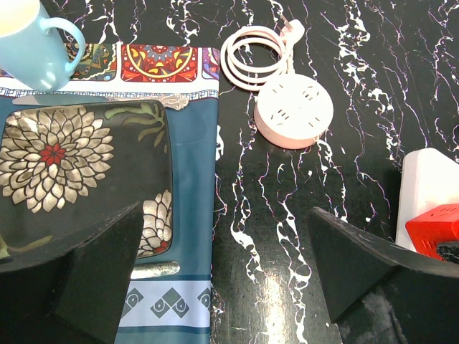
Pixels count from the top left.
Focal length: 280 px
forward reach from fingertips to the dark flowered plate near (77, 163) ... 0.14 m
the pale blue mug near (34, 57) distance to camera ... 0.32 m
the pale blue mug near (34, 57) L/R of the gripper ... Left
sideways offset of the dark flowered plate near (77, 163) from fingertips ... Left: 0.18 m
